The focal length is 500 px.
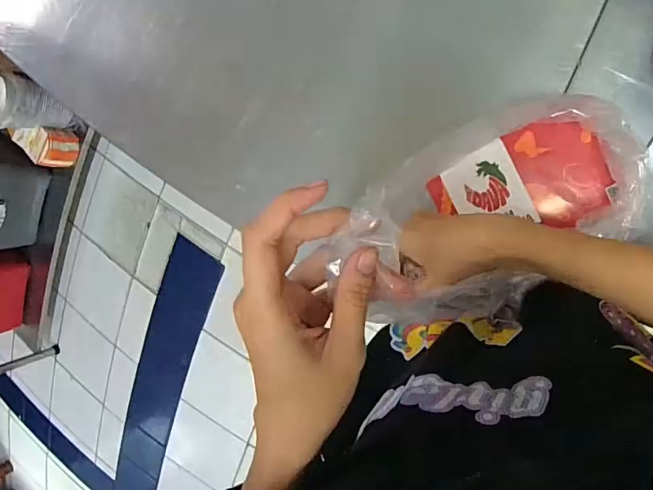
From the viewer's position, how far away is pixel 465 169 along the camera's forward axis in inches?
17.03

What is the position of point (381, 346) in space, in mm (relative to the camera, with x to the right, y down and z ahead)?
(48, 95, 463)

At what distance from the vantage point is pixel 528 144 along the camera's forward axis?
1.345 feet

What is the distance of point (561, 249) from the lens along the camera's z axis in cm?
31.3

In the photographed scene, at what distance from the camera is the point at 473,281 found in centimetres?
35.2

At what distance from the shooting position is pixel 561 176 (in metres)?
0.405

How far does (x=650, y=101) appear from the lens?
433mm

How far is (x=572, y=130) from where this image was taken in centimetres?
40.0

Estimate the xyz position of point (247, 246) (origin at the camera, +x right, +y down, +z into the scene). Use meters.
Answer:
(-0.036, 0.001, 0.229)

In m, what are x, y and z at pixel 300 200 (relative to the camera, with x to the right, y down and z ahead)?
(-0.012, -0.020, 0.230)

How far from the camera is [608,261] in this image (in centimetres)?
30.5

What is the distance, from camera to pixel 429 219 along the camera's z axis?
369 millimetres
